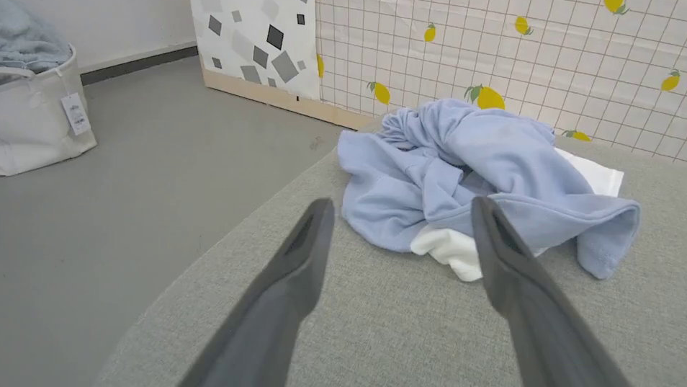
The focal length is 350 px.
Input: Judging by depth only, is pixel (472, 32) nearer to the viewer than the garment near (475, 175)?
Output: no
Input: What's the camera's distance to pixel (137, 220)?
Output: ~81.7 centimeters
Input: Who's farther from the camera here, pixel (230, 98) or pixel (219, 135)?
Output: pixel (230, 98)
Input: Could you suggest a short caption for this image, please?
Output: Gripper approaching crumpled blue and white cloth
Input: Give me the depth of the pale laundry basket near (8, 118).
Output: ~88.6 centimeters
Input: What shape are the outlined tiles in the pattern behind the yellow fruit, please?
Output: Roughly square
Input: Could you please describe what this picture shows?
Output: A gripper's two grey fingers reach over a grey fabric-like surface towards a crumpled heap of light blue and white cloth, with patterned panels behind it and a pale basket on the floor to the left.
